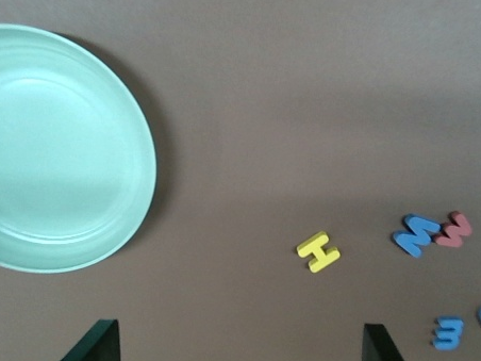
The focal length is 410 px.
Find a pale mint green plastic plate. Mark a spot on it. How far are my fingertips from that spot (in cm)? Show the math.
Where the fingertips would meet: pixel (242, 343), depth ≈ 16.4 cm
Pale mint green plastic plate: pixel (42, 159), depth ≈ 34.1 cm
Ahead = object depth − fingertip depth = 34.1 − 16.4 = 17.7 cm
Right of the fingertips ≈ -17.8 cm
Down from the fingertips ≈ -8.6 cm
Distance = √(ahead² + right² + down²) = √(17.7² + (-17.8)² + (-8.6)²) = 26.5 cm
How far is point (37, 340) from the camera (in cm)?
40.5
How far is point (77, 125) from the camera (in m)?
0.33
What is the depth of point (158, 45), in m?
0.32
